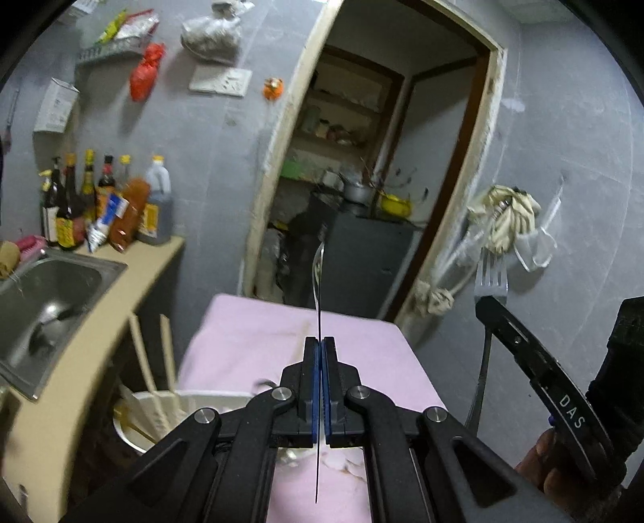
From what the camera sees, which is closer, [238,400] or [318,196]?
[238,400]

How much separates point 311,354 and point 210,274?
0.766m

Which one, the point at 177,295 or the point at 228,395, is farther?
the point at 177,295

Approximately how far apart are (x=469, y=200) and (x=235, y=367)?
3.152 ft

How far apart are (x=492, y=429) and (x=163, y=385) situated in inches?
54.97

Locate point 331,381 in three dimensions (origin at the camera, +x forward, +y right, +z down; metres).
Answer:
(0.087, 0.005, 0.038)

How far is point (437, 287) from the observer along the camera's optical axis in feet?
2.992

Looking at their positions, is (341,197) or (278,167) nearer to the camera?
(278,167)

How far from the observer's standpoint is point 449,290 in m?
0.924

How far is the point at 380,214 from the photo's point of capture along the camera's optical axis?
4.307ft

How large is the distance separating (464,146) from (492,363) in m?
0.854

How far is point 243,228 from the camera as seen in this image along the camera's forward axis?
73.3 cm

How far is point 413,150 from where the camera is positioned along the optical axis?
1.424m

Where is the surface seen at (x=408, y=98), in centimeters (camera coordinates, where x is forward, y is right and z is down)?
(147.5, 71.7, -143.9)

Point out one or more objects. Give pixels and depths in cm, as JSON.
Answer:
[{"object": "pink cloth", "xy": [362, 346], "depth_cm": 51.7}]

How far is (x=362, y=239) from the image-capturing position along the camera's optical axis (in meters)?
1.225

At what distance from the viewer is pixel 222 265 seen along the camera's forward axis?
0.775 meters

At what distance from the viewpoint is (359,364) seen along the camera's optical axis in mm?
463
